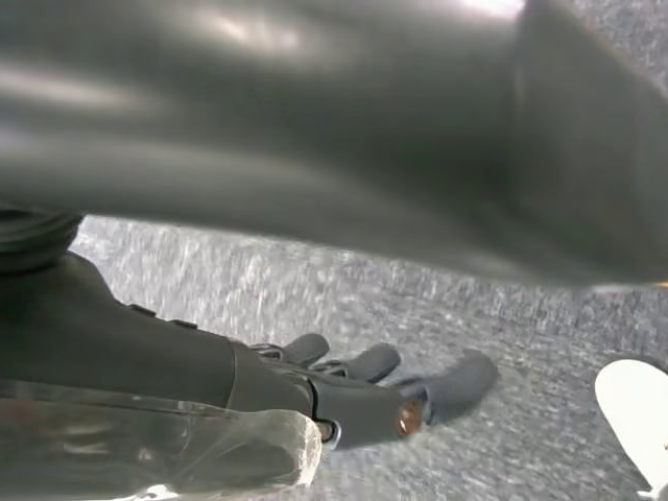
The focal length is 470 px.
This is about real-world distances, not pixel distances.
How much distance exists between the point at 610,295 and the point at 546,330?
100mm

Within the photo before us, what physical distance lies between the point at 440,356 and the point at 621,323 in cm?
26.6

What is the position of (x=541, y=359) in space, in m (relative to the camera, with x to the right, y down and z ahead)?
(0.306, 0.161, 0.665)

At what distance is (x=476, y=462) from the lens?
69.4 centimetres

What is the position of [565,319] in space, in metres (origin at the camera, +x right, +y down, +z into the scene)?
(0.335, 0.101, 0.649)

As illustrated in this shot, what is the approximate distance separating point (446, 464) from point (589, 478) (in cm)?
20.4

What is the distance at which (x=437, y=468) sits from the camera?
71.8cm

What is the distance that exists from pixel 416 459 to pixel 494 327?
246mm

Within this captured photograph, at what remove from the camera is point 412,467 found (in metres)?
0.734

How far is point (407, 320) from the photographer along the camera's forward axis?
29.92 inches

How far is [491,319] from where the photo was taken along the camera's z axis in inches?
27.52

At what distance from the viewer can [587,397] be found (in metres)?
0.633

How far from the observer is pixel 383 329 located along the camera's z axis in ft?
2.539

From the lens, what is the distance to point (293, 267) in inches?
34.40

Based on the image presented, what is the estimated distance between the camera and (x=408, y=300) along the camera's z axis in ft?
2.492

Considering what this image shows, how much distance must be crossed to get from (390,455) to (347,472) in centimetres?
8.5

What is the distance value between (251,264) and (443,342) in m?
0.403

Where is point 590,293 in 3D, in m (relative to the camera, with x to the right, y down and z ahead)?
(0.368, 0.062, 0.640)
